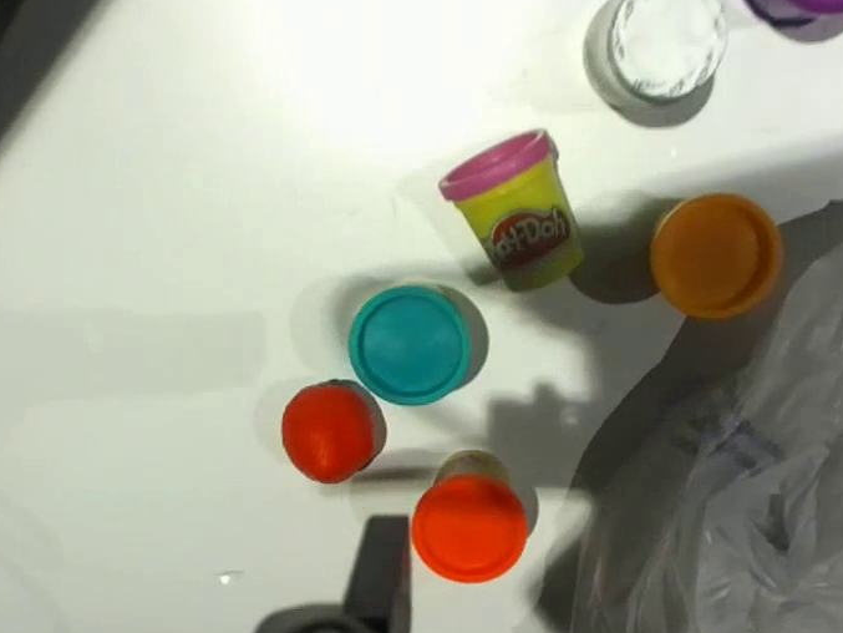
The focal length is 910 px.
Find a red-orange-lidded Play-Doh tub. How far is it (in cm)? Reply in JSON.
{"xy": [470, 530], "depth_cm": 36.9}
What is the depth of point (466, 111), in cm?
40.2
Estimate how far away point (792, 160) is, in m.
0.404
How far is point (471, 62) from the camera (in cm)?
39.6
